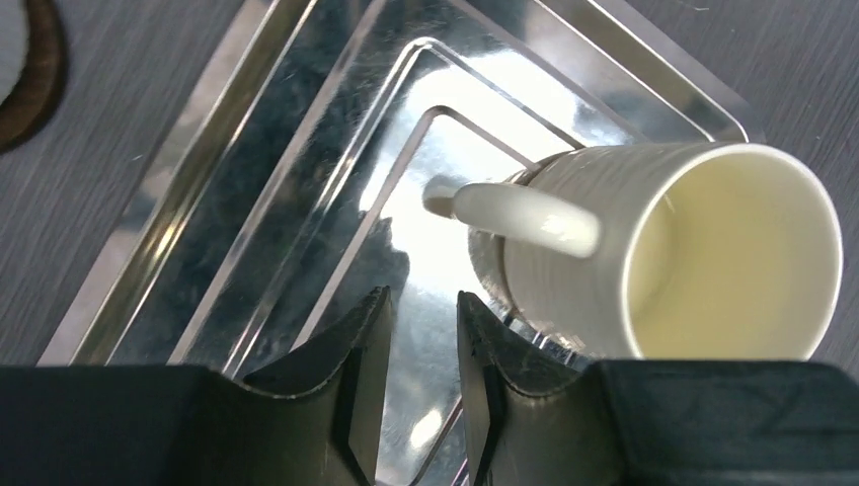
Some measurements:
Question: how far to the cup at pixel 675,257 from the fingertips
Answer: about 13.7 centimetres

